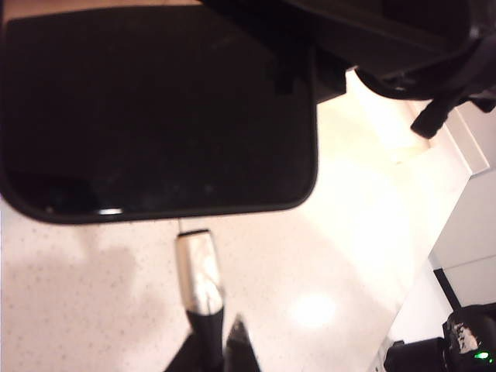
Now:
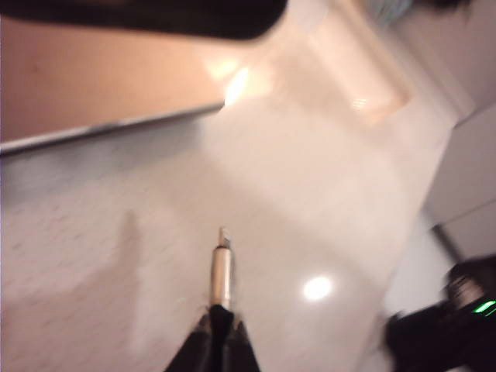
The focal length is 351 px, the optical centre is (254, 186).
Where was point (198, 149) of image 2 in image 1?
hidden
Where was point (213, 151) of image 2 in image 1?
hidden
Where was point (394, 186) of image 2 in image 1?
[410, 224]
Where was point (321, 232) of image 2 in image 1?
[346, 256]
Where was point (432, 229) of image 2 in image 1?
[432, 272]
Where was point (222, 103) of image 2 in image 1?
hidden
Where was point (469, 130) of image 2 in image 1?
[483, 180]
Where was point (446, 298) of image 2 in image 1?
[445, 336]
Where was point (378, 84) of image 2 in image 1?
[406, 126]
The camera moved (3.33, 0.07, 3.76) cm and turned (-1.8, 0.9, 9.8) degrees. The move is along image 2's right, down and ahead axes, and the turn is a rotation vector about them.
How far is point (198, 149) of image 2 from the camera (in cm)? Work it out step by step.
Same point in image 1: hidden, so can't triangulate
Estimated depth ≈ 24.2 cm
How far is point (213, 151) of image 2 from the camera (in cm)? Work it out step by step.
Same point in image 1: hidden, so can't triangulate
Estimated depth ≈ 25.2 cm
